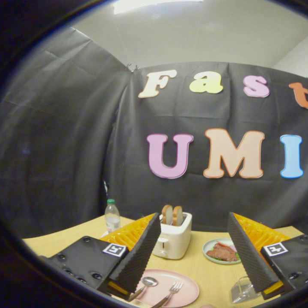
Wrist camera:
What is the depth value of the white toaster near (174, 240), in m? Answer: 0.37 metres
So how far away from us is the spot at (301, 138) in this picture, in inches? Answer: 19 inches
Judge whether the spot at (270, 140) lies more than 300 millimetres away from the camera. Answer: yes
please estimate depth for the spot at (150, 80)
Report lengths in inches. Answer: 43 inches
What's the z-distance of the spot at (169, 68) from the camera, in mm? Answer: 1039 millimetres
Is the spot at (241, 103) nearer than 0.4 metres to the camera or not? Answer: no
